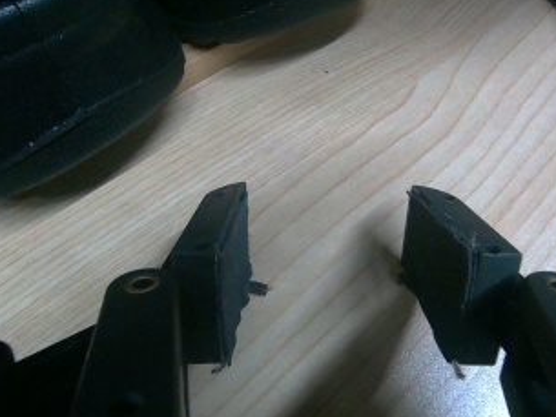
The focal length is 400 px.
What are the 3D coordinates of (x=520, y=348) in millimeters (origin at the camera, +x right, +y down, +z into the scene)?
(38, 22, 60)

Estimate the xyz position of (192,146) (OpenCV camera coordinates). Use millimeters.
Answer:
(-28, -20, 129)

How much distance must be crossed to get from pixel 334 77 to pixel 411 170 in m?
0.05

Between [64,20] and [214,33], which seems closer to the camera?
[64,20]

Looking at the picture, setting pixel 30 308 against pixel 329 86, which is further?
pixel 329 86

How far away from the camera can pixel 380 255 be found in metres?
0.11

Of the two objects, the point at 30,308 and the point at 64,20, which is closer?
the point at 64,20

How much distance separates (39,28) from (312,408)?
0.330 feet

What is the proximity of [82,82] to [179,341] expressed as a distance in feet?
0.21

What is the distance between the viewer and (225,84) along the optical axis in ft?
0.47

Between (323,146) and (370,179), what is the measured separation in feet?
0.06

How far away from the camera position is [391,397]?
0.09 m

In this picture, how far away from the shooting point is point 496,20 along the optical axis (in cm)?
15.9

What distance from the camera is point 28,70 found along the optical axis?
0.08m

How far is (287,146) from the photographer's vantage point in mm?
128

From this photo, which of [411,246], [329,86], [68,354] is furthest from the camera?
[329,86]

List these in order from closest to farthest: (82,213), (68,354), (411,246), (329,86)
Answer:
1. (68,354)
2. (411,246)
3. (82,213)
4. (329,86)

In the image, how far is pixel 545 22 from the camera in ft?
0.52

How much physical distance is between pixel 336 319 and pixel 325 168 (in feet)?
0.15

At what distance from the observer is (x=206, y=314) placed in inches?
2.84

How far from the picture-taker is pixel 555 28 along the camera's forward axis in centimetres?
15.6

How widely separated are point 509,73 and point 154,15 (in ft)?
0.41

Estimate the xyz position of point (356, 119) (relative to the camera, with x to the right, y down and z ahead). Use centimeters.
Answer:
(2.7, -3.0, 13.4)
